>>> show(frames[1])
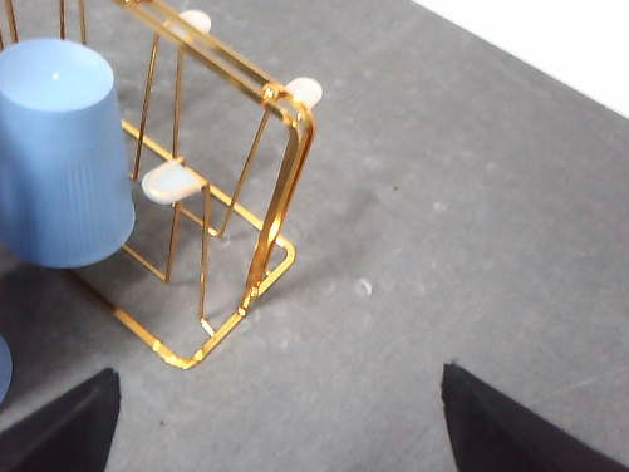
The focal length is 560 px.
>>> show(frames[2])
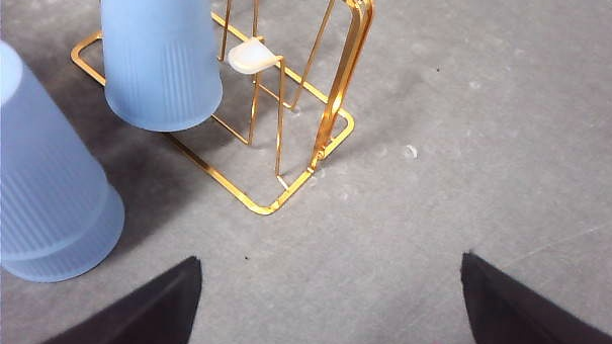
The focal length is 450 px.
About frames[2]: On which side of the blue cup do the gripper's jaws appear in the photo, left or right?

right

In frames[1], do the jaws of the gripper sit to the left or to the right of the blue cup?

right

